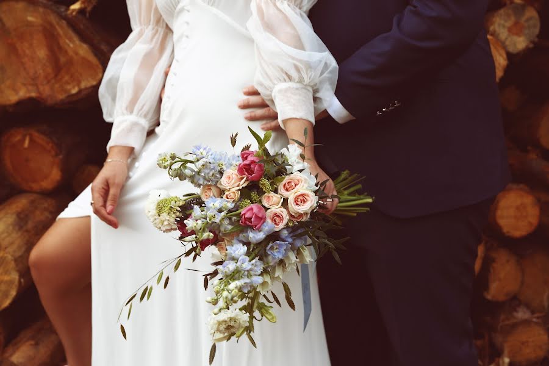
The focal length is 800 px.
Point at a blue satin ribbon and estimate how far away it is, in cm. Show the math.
Location: (305, 294)
Endpoints: (304, 332), (305, 264)
Size in the image = √((305 - 304)² + (332 - 264)²) = 68 px
Real size ≈ 14.0 cm
Depth = focal length × real size / size in the image = 800 × 14.0 / 68 = 164.7 cm
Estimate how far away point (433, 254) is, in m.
1.705
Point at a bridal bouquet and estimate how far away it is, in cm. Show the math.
Location: (247, 226)
Endpoints: (122, 333), (348, 172)
Size in the image = √((348 - 122)² + (333 - 172)²) = 277 px
Real size ≈ 49.2 cm
Depth = focal length × real size / size in the image = 800 × 49.2 / 277 = 142.1 cm
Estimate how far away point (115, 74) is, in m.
1.947
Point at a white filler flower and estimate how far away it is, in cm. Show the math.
Location: (163, 210)
Endpoints: (156, 190), (170, 231)
Size in the image = √((170 - 156)² + (231 - 190)²) = 43 px
Real size ≈ 8.0 cm
Depth = focal length × real size / size in the image = 800 × 8.0 / 43 = 148.8 cm
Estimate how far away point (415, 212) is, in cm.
166.7
